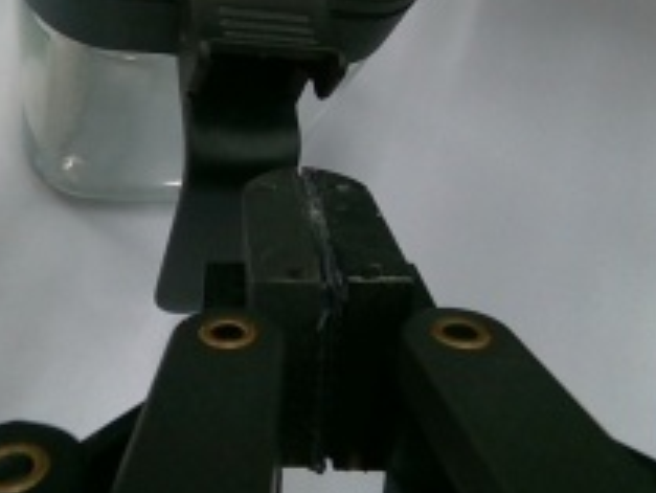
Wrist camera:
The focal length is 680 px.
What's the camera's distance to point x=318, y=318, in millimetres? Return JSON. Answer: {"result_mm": 80}
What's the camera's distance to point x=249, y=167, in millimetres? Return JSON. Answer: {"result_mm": 94}
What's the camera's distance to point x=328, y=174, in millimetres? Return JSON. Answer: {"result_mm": 98}
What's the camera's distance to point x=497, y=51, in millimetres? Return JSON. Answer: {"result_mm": 246}
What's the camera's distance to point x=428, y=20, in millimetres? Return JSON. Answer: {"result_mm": 240}
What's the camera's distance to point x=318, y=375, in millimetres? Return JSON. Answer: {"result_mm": 83}
